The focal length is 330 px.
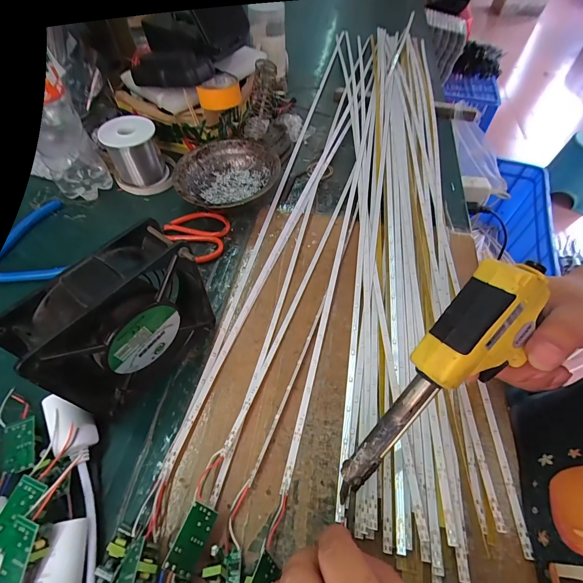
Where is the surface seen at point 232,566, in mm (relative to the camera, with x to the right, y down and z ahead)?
(-38, 174, 206)

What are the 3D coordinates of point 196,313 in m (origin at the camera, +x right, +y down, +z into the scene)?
(-0.085, 0.019, 0.293)

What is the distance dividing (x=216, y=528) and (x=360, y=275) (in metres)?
0.249

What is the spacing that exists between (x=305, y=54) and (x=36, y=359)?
28.54 inches

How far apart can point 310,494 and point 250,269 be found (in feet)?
0.704

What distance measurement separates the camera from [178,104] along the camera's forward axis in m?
0.417

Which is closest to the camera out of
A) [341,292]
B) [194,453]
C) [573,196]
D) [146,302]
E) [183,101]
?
[146,302]

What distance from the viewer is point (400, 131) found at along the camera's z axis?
1.567 feet

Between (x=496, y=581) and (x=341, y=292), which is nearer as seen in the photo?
(x=496, y=581)

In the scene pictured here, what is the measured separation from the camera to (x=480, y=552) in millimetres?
216

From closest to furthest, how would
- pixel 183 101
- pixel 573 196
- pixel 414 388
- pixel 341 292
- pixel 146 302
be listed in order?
pixel 414 388, pixel 146 302, pixel 341 292, pixel 183 101, pixel 573 196

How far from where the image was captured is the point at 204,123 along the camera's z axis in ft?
1.411

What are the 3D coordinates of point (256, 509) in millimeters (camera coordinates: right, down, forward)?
(-25, 154, 230)

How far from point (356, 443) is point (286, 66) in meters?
0.619

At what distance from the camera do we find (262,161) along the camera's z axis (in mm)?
425

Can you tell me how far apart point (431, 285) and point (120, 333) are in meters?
0.288

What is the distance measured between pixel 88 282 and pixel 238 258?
18.3cm

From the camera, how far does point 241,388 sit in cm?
28.0

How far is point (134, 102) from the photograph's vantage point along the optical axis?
1.434ft

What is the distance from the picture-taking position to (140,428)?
0.265 m

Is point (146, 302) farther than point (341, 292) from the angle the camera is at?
No

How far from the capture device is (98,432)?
9.94 inches
